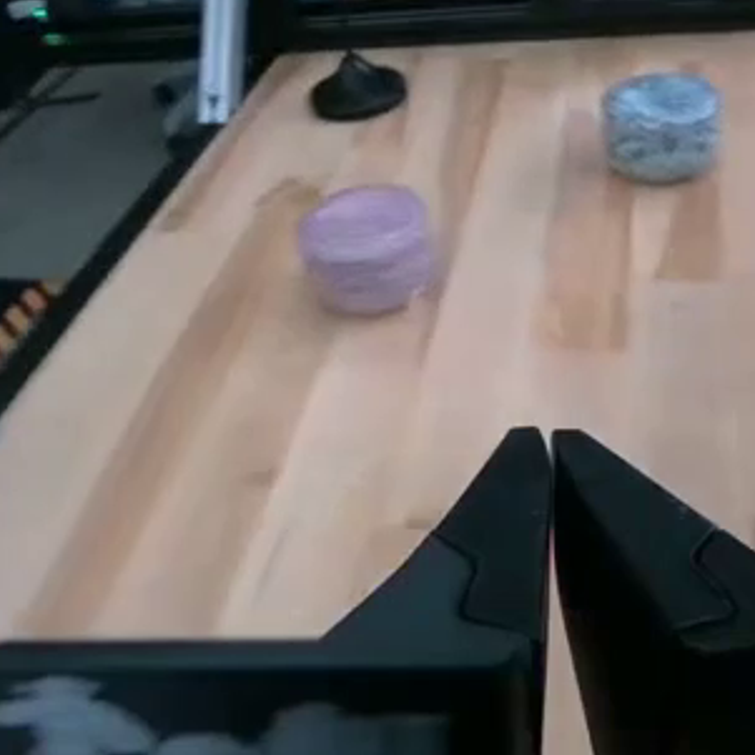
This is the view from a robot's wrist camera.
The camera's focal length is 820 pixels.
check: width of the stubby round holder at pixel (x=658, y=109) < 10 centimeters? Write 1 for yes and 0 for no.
1

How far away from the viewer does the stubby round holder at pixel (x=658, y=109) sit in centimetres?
42.1 centimeters

